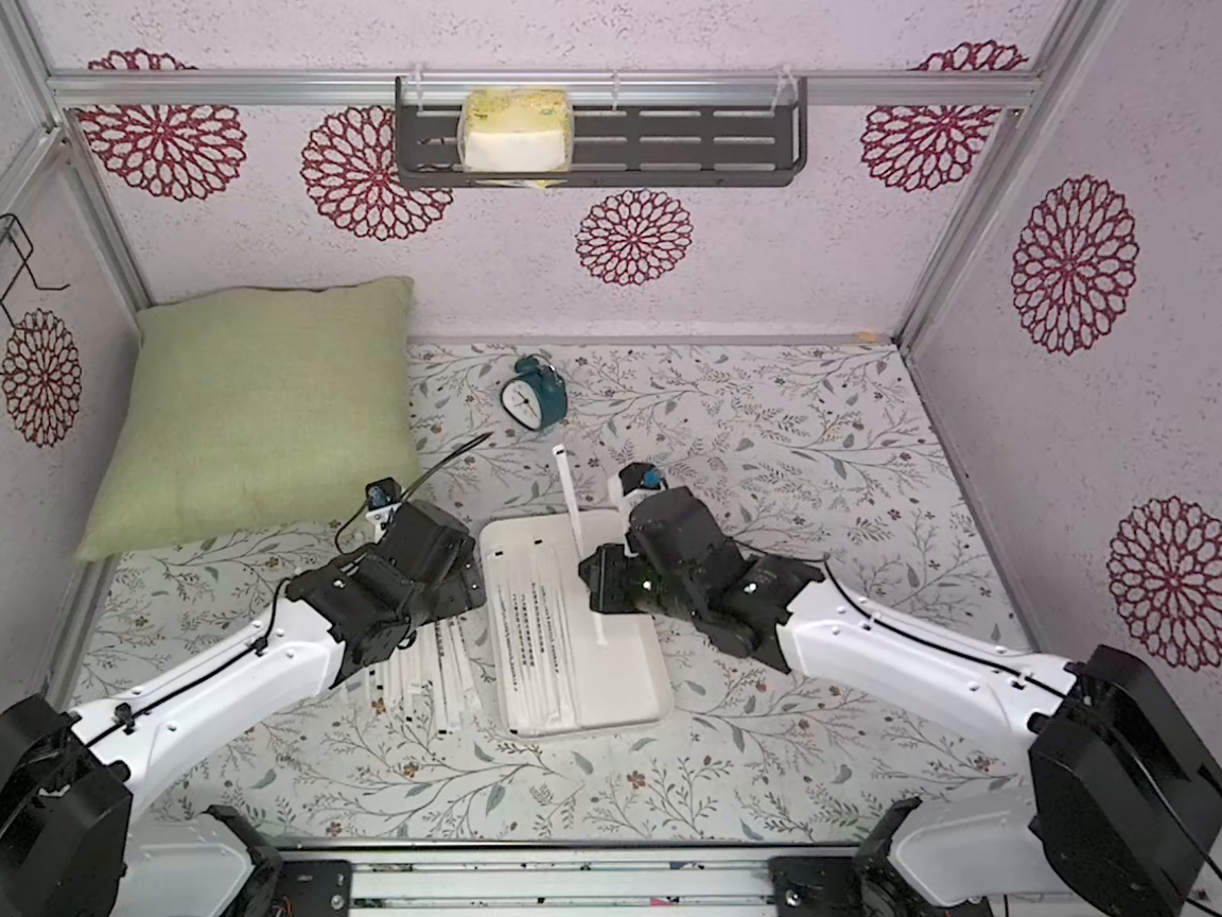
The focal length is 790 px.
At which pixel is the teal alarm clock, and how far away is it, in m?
(536, 396), 1.082 m
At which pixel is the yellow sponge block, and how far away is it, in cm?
(524, 136), 92.4 cm
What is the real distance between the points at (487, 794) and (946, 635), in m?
0.497
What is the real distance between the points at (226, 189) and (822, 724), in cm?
99.5
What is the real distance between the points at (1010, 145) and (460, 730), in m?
0.981
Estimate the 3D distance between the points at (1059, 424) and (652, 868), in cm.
71.0
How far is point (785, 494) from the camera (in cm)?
106.6
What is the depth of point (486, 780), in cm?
83.1
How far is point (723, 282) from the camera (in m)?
1.220
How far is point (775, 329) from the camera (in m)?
1.281
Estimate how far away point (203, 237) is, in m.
1.131
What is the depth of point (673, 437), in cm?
112.2
